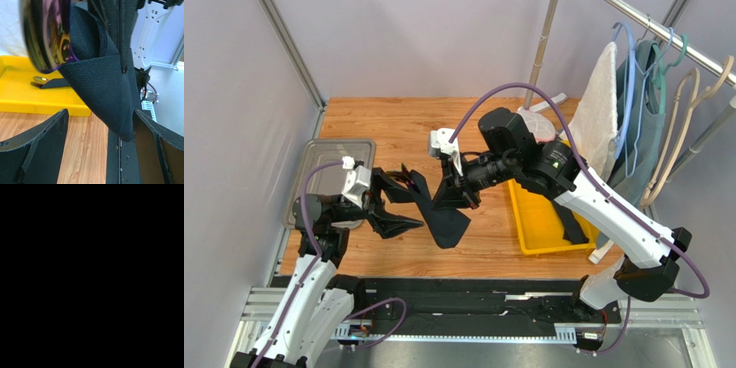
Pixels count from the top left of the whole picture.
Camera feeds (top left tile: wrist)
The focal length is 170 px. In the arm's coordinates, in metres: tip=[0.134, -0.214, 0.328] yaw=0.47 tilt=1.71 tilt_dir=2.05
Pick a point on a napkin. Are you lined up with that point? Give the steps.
Napkin: pixel (104, 73)
Going straight down, the gripper lands at: (100, 113)
Gap right in the picture ≈ -0.002 m
Gap up in the picture ≈ -0.008 m (as if seen from straight overhead; perspective puts the point's pixel above the landing spot)
Picture right, in the arm's axes = (cos(yaw), sin(yaw)) = (cos(0.47), sin(0.47)) = (0.892, 0.453)
Picture up, in the arm's axes = (-sin(yaw), cos(yaw)) = (-0.453, 0.892)
Move = gap right × picture right + gap up × picture up = -0.002 × (0.892, 0.453) + (-0.008) × (-0.453, 0.892) = (0.002, -0.008) m
New position = tip + move = (0.134, -0.214) + (0.002, -0.008) = (0.136, -0.222) m
Distance to move = √(0.002² + (-0.008)²) = 0.008 m
Lined up (within 0.02 m)? 0.008 < 0.02, so yes
